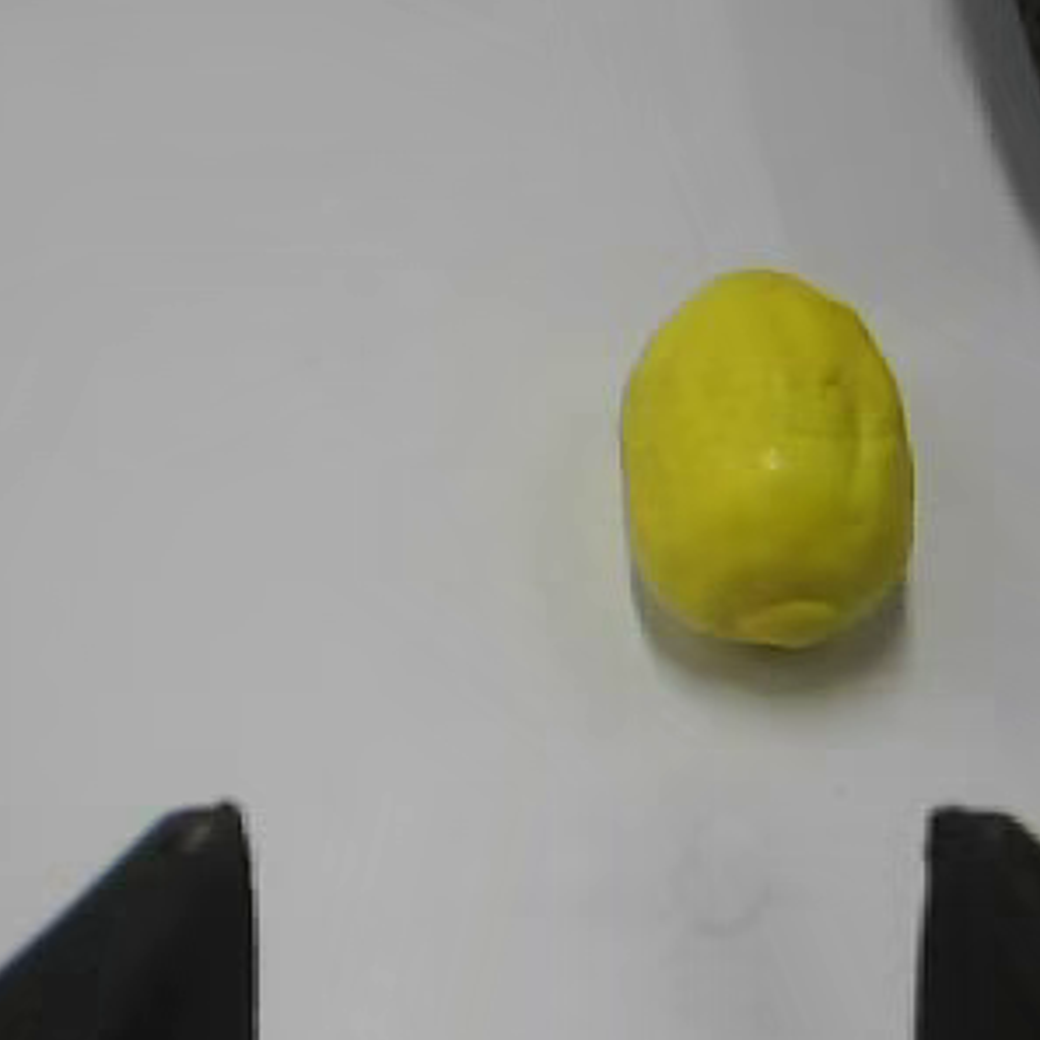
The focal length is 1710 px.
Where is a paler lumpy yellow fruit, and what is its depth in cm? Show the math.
Position in the image: (768, 453)
Opposite edges: (768, 271), (768, 642)
Size in pixels = 642 − 271 = 371 px
Actual size ≈ 6.8 cm
Distance = focal length × actual size ÷ size in pixels = 1710 × 6.8 ÷ 371 = 31.3 cm
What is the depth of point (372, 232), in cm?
42.5
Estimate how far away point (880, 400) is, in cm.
30.5
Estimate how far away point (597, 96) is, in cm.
45.4
